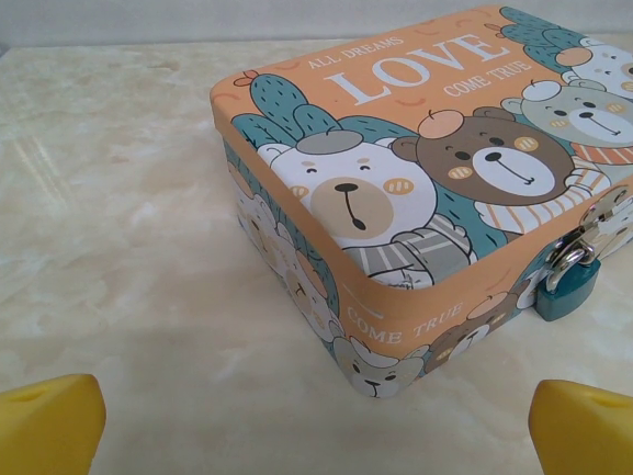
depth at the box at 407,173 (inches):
5.4
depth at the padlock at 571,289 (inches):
6.6
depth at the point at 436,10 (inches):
15.9
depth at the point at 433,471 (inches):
5.7
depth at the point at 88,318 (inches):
7.3
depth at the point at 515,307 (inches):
6.8
